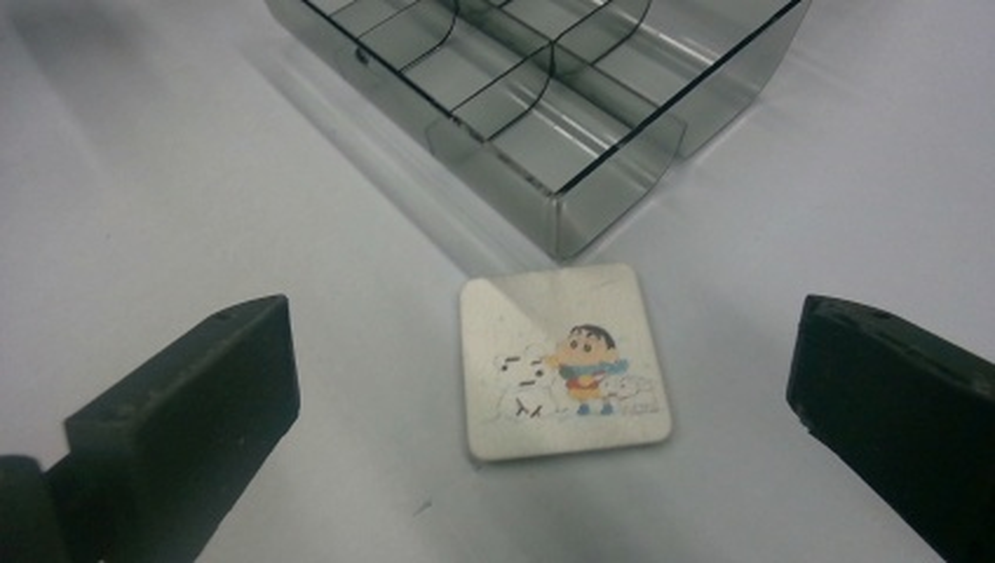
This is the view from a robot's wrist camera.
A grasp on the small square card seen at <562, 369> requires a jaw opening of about 6 cm.
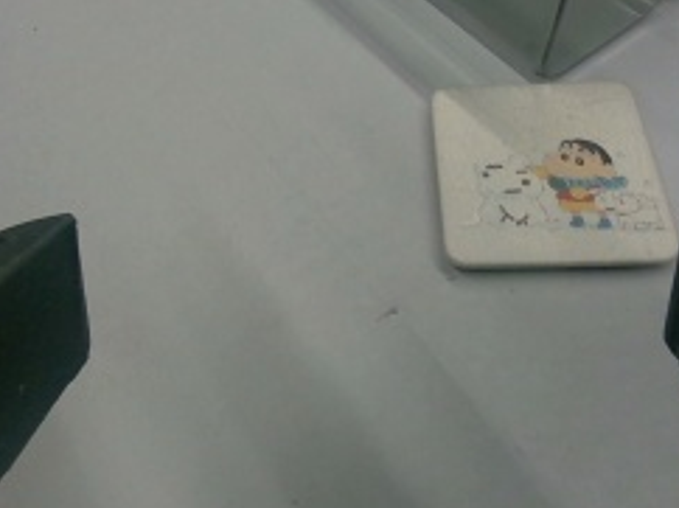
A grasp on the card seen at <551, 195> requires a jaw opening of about 6 cm.
